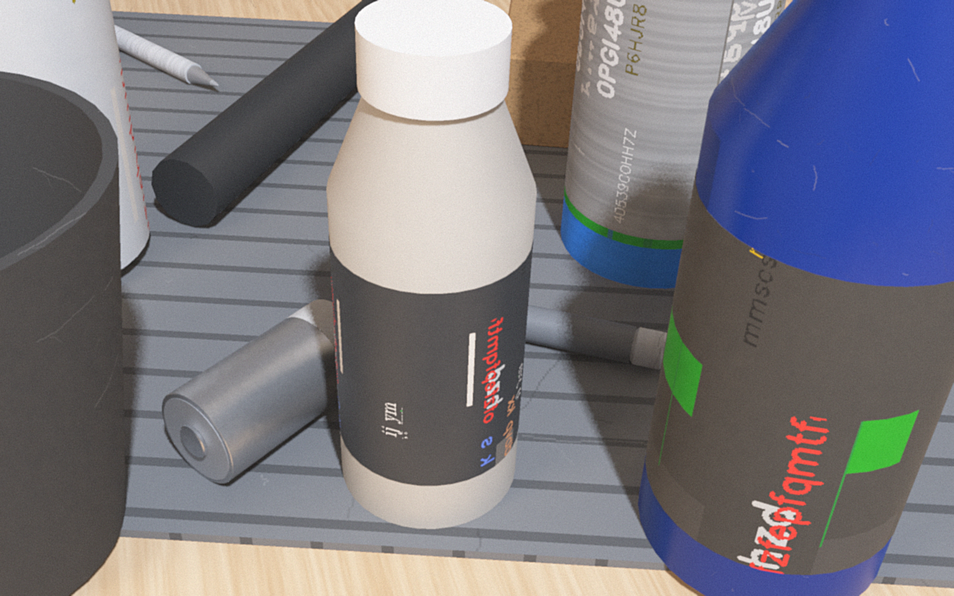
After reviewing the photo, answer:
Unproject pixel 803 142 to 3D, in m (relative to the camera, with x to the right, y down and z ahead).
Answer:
(0.056, -0.026, 0.187)

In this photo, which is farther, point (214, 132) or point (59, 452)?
point (214, 132)

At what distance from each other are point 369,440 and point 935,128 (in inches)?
5.43

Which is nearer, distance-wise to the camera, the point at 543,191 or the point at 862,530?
the point at 862,530

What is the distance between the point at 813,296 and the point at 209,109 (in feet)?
0.97

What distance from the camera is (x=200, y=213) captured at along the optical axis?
35.9cm

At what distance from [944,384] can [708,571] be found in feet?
0.22

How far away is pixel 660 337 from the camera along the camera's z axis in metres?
0.31

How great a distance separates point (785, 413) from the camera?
213 mm

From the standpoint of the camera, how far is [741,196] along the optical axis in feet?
0.65

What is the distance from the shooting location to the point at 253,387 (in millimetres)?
267

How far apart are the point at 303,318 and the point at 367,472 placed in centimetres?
4.9

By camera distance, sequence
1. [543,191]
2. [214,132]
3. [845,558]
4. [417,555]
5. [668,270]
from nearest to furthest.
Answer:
[845,558]
[417,555]
[668,270]
[214,132]
[543,191]

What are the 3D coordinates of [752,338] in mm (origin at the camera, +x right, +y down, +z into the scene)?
(52, 8, 209)

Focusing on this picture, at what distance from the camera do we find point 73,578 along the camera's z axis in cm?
24.4

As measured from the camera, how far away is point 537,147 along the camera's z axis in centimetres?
41.5

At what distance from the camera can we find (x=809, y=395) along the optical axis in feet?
0.68
